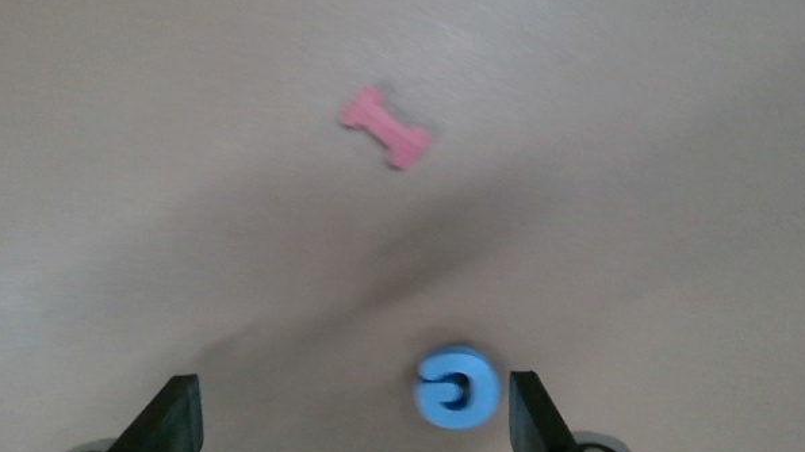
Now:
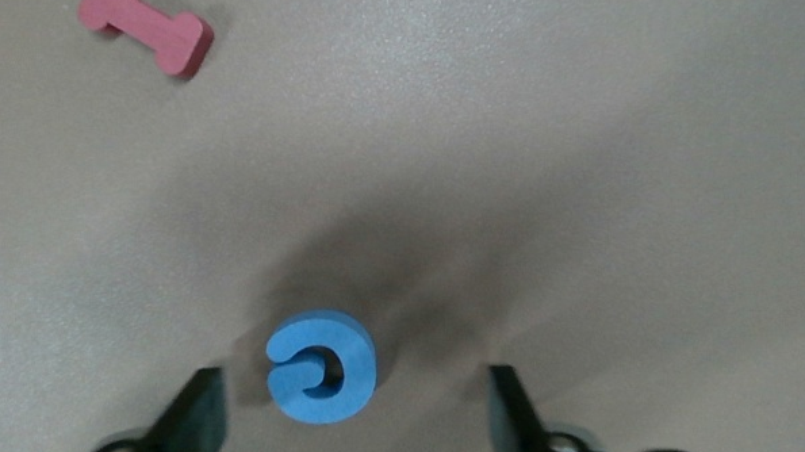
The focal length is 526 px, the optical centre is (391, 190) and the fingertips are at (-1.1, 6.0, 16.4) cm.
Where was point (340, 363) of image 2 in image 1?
[470, 388]
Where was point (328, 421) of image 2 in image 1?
[453, 427]
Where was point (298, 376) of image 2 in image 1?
[438, 392]
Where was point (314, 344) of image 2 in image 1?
[456, 371]
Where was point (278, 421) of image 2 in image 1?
[410, 421]
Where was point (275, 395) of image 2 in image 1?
[419, 402]
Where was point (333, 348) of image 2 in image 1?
[468, 376]
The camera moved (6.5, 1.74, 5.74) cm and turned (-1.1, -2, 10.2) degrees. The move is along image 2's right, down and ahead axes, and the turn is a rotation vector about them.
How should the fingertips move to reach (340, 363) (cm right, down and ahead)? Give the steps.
In image 1: (470, 388)
Lens distortion: small
With the camera's turn undone = (470, 388) rotated by (1.1, 2, -10.2) degrees = (521, 359)
Shift in x = 521 - 340 = 181 px
Pixels from centre = 521 - 391 = 130 px
Depth = (focal length * move right - pixels from centre * move ahead) / shift = (526 * 6.5 - 130 * 5.74) / 181 = (3419 - 746.2) / 181 = 2672.8 / 181 = 14.8 cm
Right of the camera = (x - centre x) * depth / focal length = (340 - 391) * 14.8 / 526 = -1.4 cm
Down from the camera = (y - centre y) * depth / focal length = (363 - 190) * 14.8 / 526 = 4.9 cm
From the fingertips = (right, down, depth) - fingertips = (-1.4, 4.9, 14.8) - (-1.1, 6.0, 16.4) = (-0.3, -1.1, -1.6) cm
Would closing now pinch that exact spot? maybe
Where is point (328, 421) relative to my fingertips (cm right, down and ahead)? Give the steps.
In image 1: (453, 427)
Lens distortion: small
With the camera's turn undone = (453, 427) rotated by (1.1, 2, -10.2) degrees = (511, 400)
Shift in x = 511 - 328 = 183 px
Pixels from centre = 511 - 391 = 120 px
Depth = (focal length * move right - pixels from centre * move ahead) / shift = (526 * 6.5 - 120 * 5.74) / 183 = (3419 - 688.8) / 183 = 2730.2 / 183 = 14.9 cm
Right of the camera = (x - centre x) * depth / focal length = (328 - 391) * 14.9 / 526 = -1.8 cm
Down from the camera = (y - centre y) * depth / focal length = (421 - 190) * 14.9 / 526 = 6.5 cm
From the fingertips = (right, down, depth) - fingertips = (-1.8, 6.5, 14.9) - (-1.1, 6.0, 16.4) = (-0.7, 0.5, -1.5) cm
Would closing now pinch that exact spot? yes
